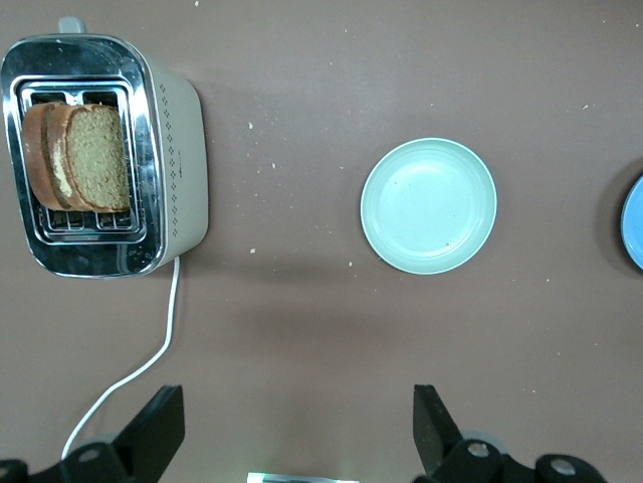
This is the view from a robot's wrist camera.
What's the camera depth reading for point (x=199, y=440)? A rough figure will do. approx. 26 inches
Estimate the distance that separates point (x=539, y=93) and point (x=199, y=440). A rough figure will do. approx. 30 inches
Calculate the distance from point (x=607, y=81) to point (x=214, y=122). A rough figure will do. approx. 22 inches
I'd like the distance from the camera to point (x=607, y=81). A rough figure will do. approx. 22 inches
